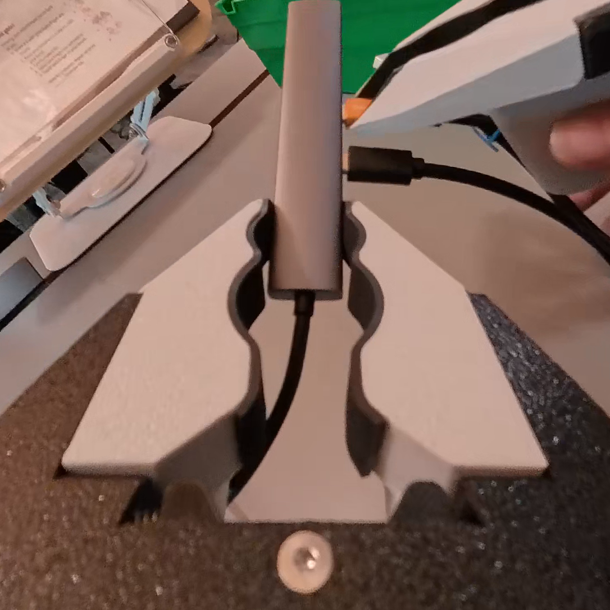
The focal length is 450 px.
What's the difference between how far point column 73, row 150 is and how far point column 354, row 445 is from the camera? 28.6 centimetres
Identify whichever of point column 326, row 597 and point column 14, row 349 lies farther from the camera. point column 14, row 349
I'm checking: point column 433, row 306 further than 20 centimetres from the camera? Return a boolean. false
